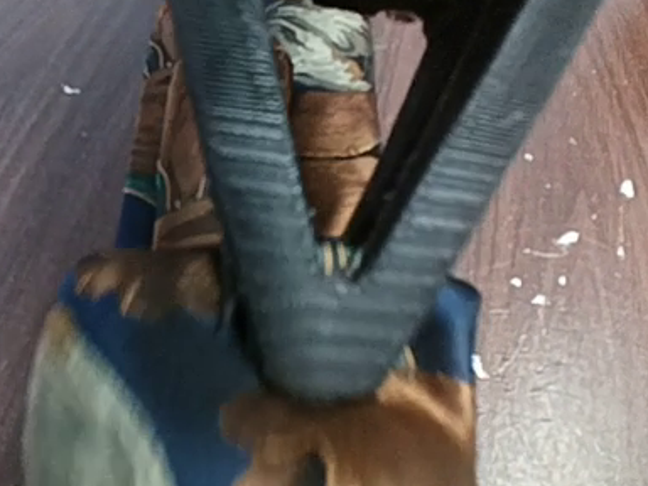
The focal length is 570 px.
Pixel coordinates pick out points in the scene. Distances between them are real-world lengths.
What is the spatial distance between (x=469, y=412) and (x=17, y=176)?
141 mm

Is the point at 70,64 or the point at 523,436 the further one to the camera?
the point at 70,64

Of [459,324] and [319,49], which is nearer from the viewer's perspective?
[459,324]

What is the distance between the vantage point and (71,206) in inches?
5.63

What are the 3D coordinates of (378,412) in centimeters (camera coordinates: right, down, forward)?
(0.6, 1.9, 6.2)

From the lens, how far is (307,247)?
0.207 feet

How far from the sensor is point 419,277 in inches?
2.62

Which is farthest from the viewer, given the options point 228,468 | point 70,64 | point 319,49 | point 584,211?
point 70,64

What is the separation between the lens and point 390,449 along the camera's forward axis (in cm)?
5.8

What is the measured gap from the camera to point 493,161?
6.4cm

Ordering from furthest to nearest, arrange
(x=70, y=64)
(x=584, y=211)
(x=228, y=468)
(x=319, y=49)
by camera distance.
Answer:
1. (x=70, y=64)
2. (x=584, y=211)
3. (x=319, y=49)
4. (x=228, y=468)

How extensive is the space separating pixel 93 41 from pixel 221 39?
0.520ft

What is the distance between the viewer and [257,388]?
2.51 inches

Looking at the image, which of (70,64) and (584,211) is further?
(70,64)

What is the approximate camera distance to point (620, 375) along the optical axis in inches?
4.82

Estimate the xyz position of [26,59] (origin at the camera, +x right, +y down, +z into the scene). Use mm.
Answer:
(-108, -68, 180)

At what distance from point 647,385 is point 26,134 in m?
0.189

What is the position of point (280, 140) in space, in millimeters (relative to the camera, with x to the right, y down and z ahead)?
(-5, -11, 60)

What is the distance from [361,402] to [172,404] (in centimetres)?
2.2

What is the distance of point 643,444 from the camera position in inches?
4.44

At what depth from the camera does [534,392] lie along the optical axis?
4.73 inches

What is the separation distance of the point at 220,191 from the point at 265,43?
17mm

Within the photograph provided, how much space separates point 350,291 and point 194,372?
0.067 ft
